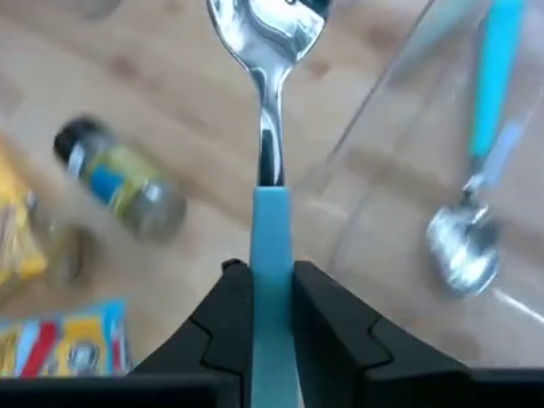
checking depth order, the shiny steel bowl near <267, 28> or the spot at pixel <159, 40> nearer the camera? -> the shiny steel bowl near <267, 28>
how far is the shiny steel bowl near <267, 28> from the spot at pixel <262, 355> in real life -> 7.4 cm
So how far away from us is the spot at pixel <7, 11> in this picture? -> 42.2 cm
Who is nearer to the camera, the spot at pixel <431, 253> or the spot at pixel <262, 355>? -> the spot at pixel <262, 355>
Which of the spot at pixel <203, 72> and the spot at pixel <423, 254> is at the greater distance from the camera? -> the spot at pixel <203, 72>
